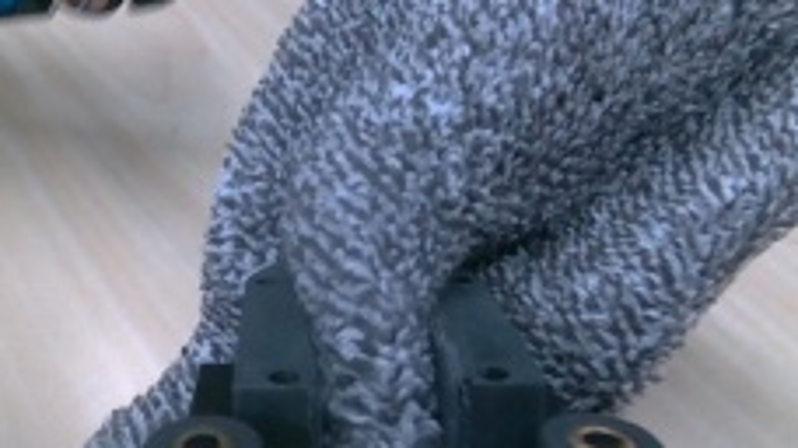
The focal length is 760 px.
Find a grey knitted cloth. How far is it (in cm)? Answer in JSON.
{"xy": [586, 82], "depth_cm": 9.0}
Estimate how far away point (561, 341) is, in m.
0.094
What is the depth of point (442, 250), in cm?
9.2
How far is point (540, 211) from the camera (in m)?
0.095
